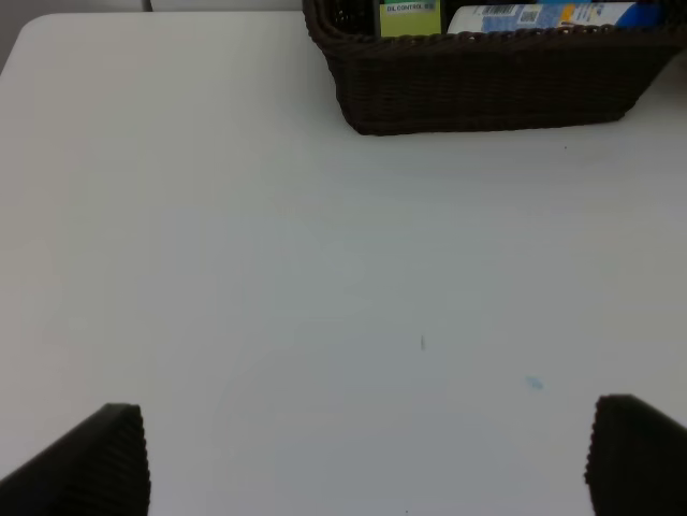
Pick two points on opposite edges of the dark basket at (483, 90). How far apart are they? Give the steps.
Real size ≈ 27.0 cm
Opposite edges: (327, 67), (664, 67)
Apparent size = 664 − 327 = 337 px
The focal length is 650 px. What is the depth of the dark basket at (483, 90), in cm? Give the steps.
Depth = focal length × real size / apparent size = 650 × 27.0 / 337 = 52.1 cm
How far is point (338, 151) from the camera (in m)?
0.57
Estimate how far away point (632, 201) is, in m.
0.54
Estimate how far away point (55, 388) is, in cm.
42.8
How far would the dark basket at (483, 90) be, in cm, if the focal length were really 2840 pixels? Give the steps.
Depth = focal length × real size / apparent size = 2840 × 27.0 / 337 = 227.5 cm
